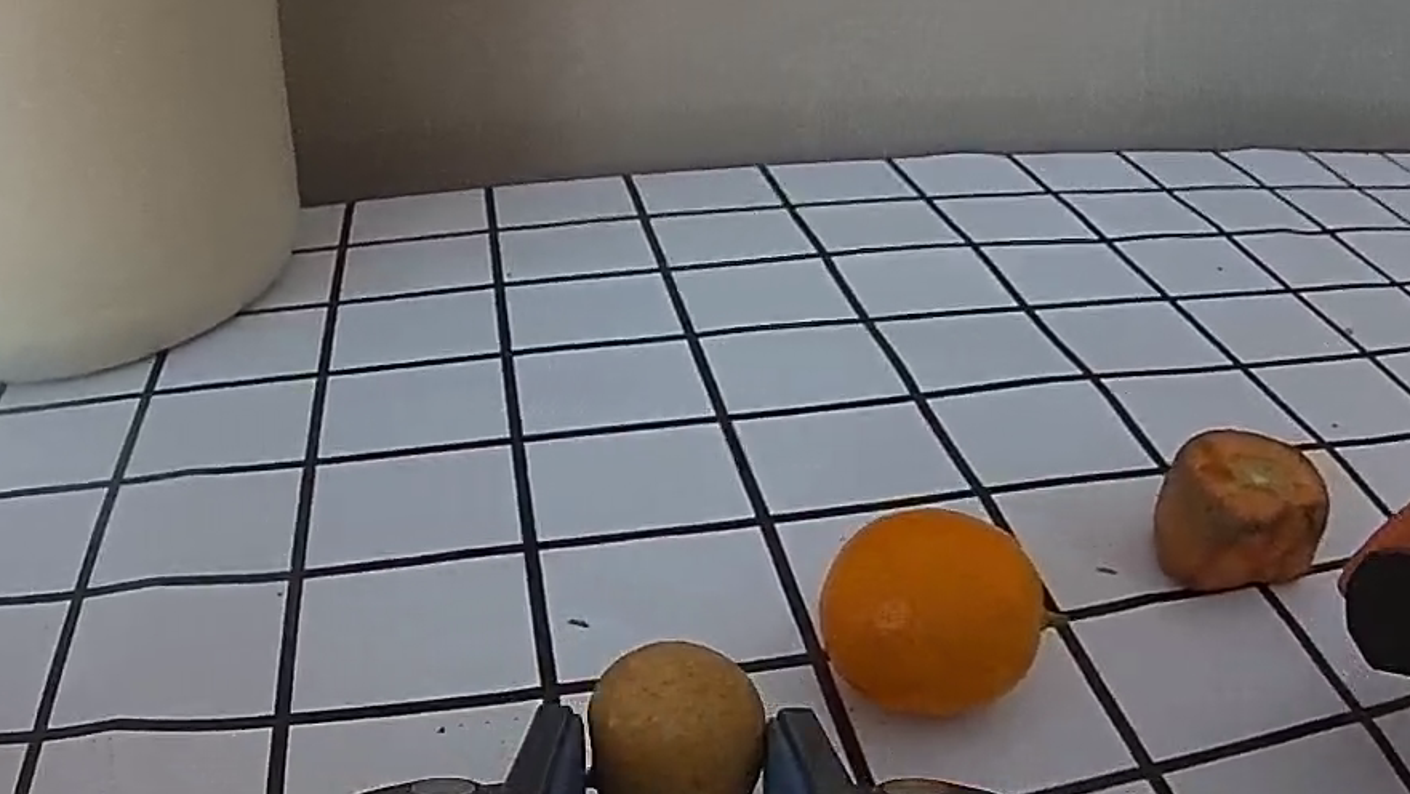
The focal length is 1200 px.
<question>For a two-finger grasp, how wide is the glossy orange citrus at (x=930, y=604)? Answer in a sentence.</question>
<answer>The glossy orange citrus at (x=930, y=604) has a width of 3.6 cm.</answer>
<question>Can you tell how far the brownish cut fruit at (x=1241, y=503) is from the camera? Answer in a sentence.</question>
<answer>The brownish cut fruit at (x=1241, y=503) is at a depth of 20.7 cm.</answer>
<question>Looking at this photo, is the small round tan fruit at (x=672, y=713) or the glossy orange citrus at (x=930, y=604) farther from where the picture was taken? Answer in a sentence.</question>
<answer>Of the small round tan fruit at (x=672, y=713) and the glossy orange citrus at (x=930, y=604), the one with the larger depth is the glossy orange citrus.</answer>
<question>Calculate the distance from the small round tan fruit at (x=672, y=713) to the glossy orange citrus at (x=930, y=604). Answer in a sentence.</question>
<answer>Between the small round tan fruit at (x=672, y=713) and the glossy orange citrus at (x=930, y=604), the distance is 5.6 cm.</answer>
